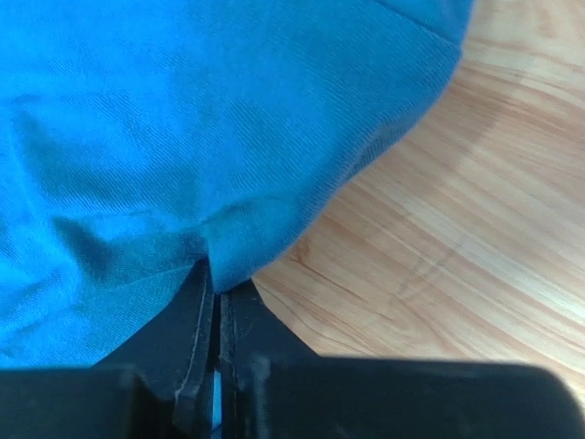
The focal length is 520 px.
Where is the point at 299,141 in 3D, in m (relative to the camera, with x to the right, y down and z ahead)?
(0.001, -0.019, 0.129)

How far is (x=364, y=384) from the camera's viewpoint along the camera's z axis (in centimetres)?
3.5

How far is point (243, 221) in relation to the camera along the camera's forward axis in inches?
5.47

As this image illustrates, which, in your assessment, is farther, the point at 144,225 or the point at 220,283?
the point at 144,225

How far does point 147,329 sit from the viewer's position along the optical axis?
0.093 m

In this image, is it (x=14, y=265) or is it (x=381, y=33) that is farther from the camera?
(x=14, y=265)

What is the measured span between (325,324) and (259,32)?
0.084 m

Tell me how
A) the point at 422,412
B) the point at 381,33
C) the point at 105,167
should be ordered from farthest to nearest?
the point at 105,167
the point at 381,33
the point at 422,412

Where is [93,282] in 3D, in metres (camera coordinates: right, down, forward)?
(-0.061, 0.019, 0.152)

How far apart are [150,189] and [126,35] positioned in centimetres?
4.1

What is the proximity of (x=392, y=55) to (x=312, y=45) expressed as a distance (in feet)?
0.059

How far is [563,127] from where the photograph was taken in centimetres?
12.4

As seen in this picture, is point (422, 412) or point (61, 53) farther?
point (61, 53)

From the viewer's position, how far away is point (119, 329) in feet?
0.514

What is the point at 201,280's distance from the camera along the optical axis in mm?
127

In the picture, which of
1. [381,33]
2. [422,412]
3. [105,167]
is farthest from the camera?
[105,167]

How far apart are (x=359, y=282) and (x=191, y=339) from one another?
0.228 ft

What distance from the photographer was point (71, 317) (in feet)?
0.522

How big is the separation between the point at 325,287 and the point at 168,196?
51 millimetres

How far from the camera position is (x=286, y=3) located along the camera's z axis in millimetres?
120

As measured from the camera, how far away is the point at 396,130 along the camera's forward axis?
127 millimetres

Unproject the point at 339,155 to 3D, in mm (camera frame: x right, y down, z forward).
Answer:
(11, -15, 128)
